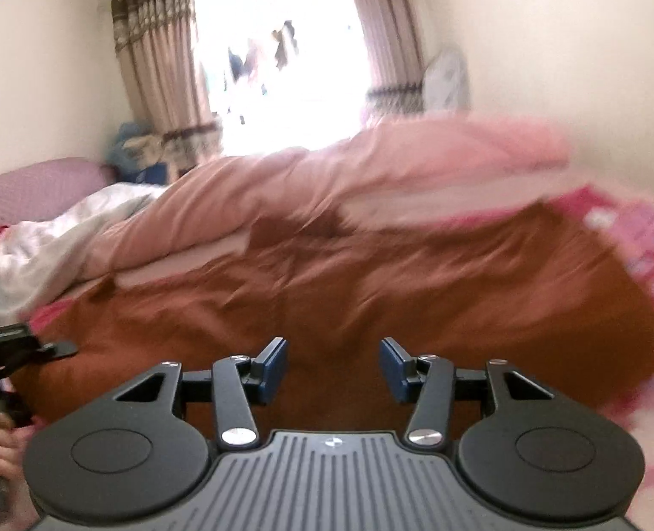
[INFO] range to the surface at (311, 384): 0.18 meters
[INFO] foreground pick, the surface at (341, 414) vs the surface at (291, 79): the surface at (341, 414)
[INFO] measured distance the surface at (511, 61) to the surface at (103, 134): 2.99 meters
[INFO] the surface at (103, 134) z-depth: 1.99 meters
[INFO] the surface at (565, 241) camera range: 0.22 meters
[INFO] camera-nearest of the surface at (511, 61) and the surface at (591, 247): the surface at (591, 247)
